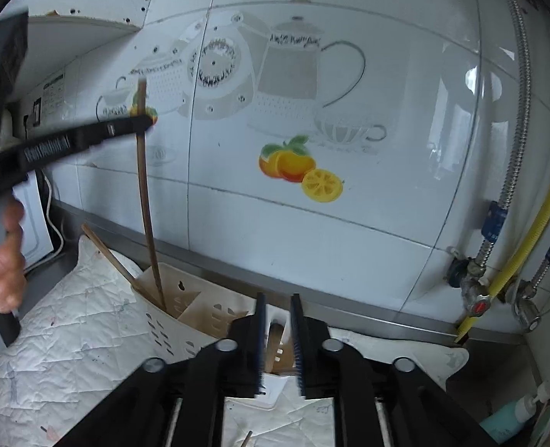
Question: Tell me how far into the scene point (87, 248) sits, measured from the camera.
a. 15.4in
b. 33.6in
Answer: a

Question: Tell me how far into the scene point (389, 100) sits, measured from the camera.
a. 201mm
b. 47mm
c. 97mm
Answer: a

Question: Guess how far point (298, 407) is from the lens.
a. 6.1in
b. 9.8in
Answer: b

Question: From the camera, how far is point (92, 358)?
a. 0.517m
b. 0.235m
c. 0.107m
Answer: b

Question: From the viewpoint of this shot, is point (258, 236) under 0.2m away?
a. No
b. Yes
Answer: a

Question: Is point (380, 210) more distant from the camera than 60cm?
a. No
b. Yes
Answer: a

